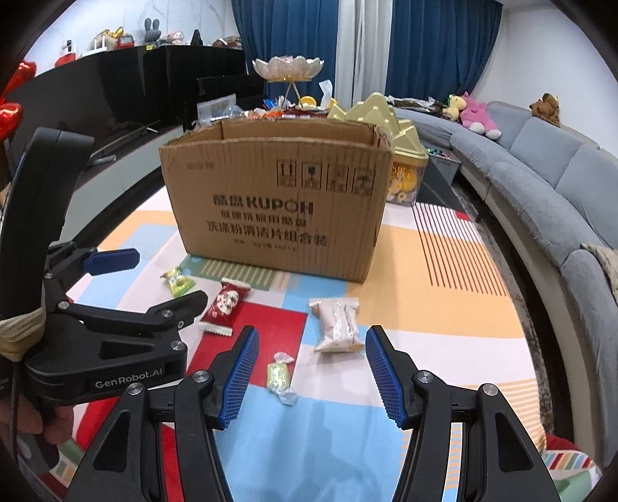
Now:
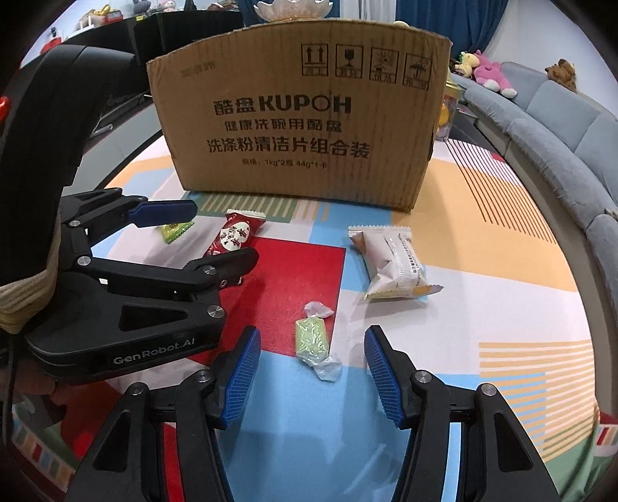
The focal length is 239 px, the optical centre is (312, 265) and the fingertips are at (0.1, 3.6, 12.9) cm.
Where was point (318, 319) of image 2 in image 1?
[282, 364]
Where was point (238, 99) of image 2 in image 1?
[231, 196]
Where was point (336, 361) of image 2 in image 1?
[294, 392]
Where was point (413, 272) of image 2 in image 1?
[349, 335]
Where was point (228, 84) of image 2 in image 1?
[224, 183]
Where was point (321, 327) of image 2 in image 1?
[284, 369]
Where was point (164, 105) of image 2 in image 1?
[173, 187]
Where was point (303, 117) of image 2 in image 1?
[278, 214]
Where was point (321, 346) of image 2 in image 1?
[284, 382]
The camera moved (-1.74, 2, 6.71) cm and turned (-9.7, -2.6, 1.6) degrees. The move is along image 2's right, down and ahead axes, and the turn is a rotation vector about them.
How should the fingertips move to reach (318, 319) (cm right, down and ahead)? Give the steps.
In image 1: (282, 364)
Lens distortion: small
Without the rotation = (282, 364) rotated by (9.7, 2.6, -1.6) degrees = (296, 320)
Parallax in x = 296 − 318 = -22 px
Pixels from centre = 296 − 312 = -16 px
Depth = (focal length × move right − pixels from centre × move ahead) / parallax = (239 × (-1.74) − (-16) × 6.71) / (-22) = (-415.86 − (-107.36)) / (-22) = -308.5 / (-22) = 14.0 cm
Right of the camera = (x − centre x) × depth / focal length = (318 − 312) × 14.0 / 239 = 0.4 cm
Down from the camera = (y − centre y) × depth / focal length = (319 − 265) × 14.0 / 239 = 3.2 cm
From the fingertips = (right, down, depth) − fingertips = (0.4, 3.2, 14.0) − (0.1, 3.6, 12.9) = (0.3, -0.4, 1.1) cm
Would closing now pinch that exact spot? maybe
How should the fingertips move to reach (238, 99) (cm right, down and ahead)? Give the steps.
In image 1: (231, 196)
Lens distortion: too large to triangulate
Depth by eye ≈ 13.6 cm
Right of the camera ≈ -5.4 cm
Down from the camera ≈ -12.0 cm
From the fingertips = (right, down, depth) − fingertips = (-5.4, -12.0, 13.6) − (0.1, 3.6, 12.9) = (-5.5, -15.6, 0.7) cm
Would closing now pinch that exact spot? no
